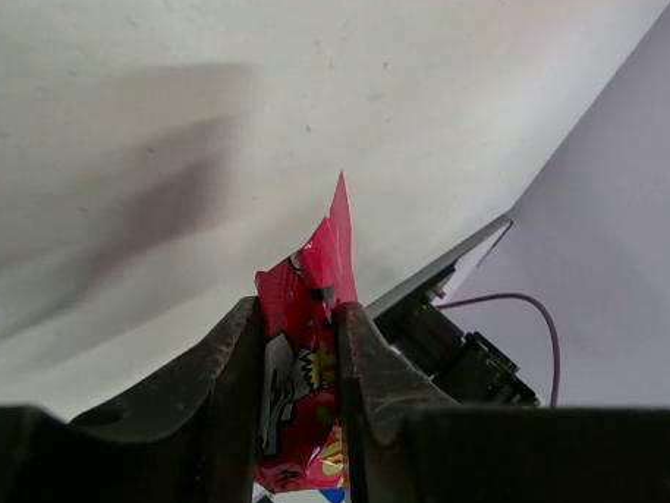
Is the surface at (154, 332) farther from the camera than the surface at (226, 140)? yes
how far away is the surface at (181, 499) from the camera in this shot Roughly 6.8 cm from the viewpoint.
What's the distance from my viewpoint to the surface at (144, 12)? That's 10.7 cm.
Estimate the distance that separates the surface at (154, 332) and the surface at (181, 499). roughly 14.3 cm
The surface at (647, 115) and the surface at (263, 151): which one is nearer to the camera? Should be the surface at (263, 151).
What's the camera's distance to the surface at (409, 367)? 9.8 cm or so.
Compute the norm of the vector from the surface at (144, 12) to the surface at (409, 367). About 8.1 cm.
